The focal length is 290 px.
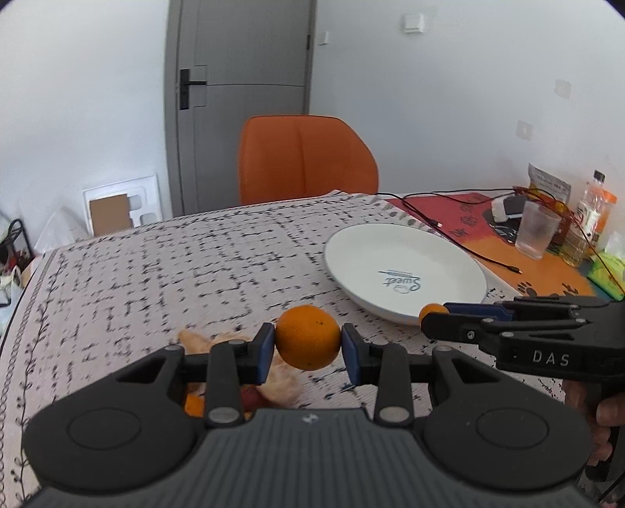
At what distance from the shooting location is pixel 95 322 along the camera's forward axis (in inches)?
9.78

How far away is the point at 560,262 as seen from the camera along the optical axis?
1.537ft

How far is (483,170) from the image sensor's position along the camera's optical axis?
0.819m

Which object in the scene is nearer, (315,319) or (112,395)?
(112,395)

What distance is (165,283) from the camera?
0.319 meters

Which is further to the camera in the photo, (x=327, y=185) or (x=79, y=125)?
(x=79, y=125)

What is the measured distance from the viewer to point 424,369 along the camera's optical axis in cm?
9.1

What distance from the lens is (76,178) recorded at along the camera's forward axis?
1.174 metres

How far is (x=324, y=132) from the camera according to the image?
859 millimetres

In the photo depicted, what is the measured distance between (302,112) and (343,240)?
1.589 meters

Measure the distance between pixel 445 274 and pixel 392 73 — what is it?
1.075 metres

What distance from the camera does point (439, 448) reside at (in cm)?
4.6

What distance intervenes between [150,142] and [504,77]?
164.6cm

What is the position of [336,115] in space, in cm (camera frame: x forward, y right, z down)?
(145.5, 14.7, -79.9)

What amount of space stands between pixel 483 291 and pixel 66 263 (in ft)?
1.905

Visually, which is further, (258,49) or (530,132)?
(258,49)

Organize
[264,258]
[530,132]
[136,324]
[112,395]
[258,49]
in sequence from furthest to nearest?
[258,49] → [530,132] → [264,258] → [136,324] → [112,395]

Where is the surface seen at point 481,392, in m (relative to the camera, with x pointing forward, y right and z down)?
(0.061, 0.045, 0.034)

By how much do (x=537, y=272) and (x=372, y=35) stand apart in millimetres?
1253

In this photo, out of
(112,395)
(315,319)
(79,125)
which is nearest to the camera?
(112,395)

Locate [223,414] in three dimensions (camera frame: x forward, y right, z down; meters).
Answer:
(0.059, -0.020, 0.036)

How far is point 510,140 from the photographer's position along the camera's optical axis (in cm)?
69.2

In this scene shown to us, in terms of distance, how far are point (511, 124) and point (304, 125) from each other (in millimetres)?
668
